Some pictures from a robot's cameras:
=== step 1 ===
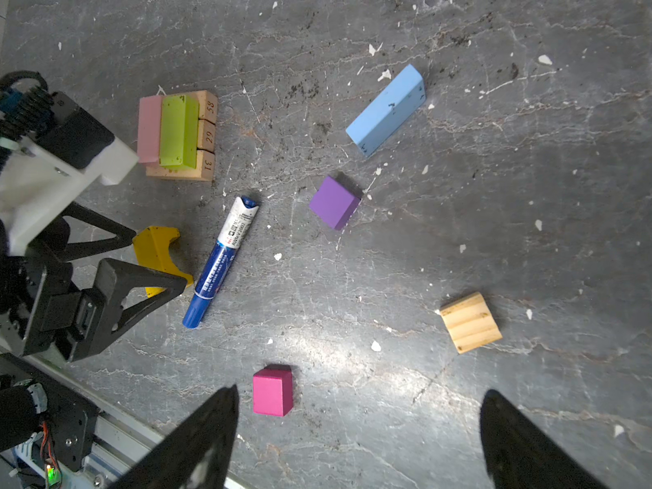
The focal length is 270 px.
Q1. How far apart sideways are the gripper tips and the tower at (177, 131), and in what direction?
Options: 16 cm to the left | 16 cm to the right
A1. 16 cm to the left

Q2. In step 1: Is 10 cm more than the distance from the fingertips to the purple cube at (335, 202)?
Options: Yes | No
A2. No

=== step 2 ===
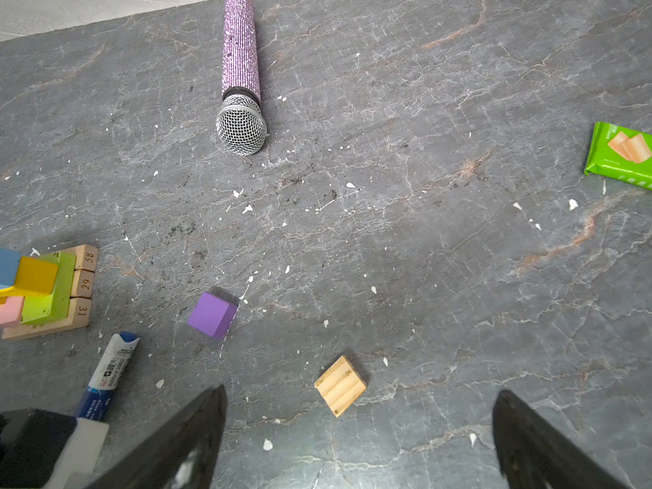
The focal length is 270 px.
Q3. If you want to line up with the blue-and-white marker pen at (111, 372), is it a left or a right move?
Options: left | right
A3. left

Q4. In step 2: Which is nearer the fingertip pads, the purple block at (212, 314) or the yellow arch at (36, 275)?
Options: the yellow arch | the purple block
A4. the purple block

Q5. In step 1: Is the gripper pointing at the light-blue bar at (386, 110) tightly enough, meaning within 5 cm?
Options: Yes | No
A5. No

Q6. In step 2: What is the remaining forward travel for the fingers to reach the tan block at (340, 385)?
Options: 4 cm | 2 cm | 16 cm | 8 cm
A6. 8 cm

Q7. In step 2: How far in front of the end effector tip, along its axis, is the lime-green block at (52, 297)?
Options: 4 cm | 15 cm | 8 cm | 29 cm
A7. 15 cm

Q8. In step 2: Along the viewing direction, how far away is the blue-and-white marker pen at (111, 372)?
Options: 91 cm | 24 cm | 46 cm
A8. 24 cm

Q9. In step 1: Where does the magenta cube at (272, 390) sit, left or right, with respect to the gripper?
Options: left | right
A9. left

